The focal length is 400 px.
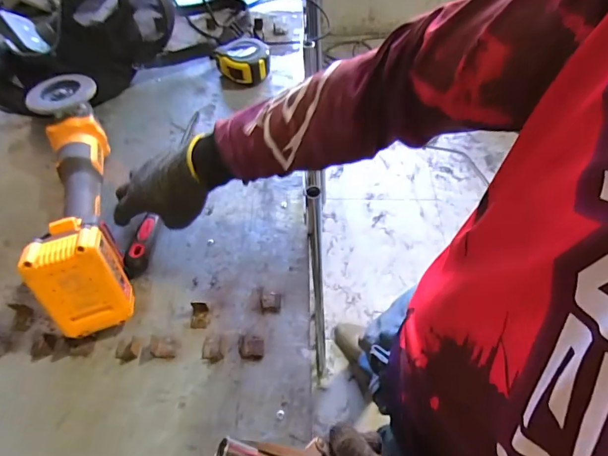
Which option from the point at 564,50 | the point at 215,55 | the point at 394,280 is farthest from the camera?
the point at 394,280

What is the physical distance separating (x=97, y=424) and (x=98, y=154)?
0.344m

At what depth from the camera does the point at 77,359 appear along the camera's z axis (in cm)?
45.1

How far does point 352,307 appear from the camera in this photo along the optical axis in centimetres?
135.3

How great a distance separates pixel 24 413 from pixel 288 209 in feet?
1.255

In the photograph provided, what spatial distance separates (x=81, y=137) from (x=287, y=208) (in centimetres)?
30.5

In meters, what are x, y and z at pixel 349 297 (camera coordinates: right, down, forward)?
(0.160, 0.241, 1.377)

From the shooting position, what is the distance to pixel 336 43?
2176 mm

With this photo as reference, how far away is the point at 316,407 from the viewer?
1.198 m

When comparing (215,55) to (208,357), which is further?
(215,55)

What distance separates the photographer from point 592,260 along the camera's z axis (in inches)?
7.88

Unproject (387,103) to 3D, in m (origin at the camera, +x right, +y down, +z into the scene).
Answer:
(0.070, -0.105, 0.332)

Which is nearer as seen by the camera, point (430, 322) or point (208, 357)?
point (430, 322)

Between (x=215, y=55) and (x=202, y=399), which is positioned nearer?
(x=202, y=399)

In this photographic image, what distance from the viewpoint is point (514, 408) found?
24.5 centimetres

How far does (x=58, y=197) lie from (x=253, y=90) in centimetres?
35.4

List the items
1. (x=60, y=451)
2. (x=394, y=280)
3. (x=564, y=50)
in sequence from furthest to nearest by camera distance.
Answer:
(x=394, y=280)
(x=60, y=451)
(x=564, y=50)

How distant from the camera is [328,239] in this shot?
4.945ft

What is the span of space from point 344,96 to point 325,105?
0.018 m

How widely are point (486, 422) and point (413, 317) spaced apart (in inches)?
5.48

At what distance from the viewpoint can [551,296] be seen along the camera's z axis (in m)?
0.225

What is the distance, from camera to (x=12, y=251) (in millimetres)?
526

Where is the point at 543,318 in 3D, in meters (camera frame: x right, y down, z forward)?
(0.140, 0.053, 0.232)
